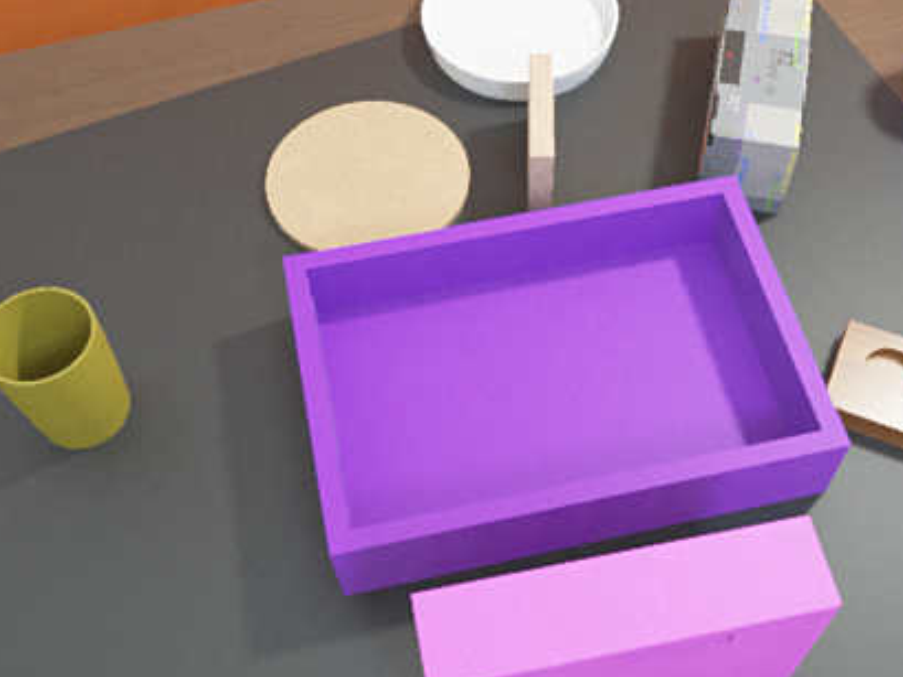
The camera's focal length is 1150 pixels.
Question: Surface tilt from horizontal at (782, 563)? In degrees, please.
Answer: 0 degrees

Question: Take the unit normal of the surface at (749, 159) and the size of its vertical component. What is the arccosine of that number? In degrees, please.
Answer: 90 degrees

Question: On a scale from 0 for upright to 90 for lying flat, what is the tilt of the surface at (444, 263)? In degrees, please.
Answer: 0 degrees

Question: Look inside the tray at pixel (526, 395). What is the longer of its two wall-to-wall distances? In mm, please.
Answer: 179 millimetres

